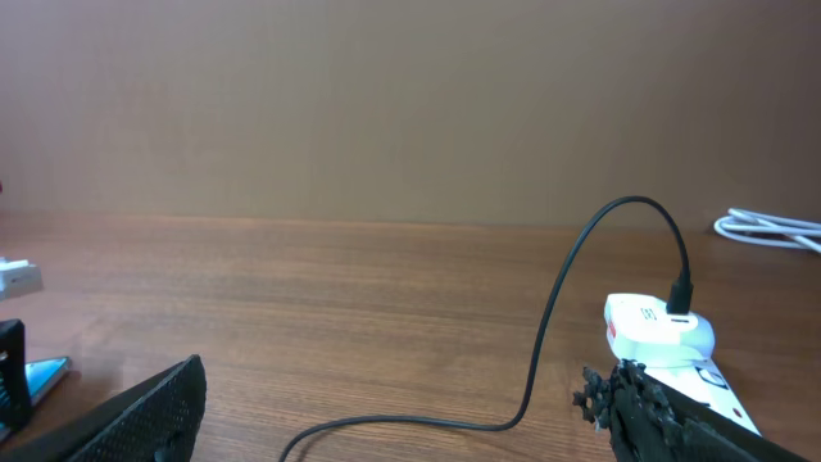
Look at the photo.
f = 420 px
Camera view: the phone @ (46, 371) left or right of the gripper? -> Left
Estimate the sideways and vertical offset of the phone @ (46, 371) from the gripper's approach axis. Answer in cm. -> Left 31.2 cm, down 18.8 cm
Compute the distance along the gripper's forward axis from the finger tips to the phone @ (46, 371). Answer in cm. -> About 19.9 cm
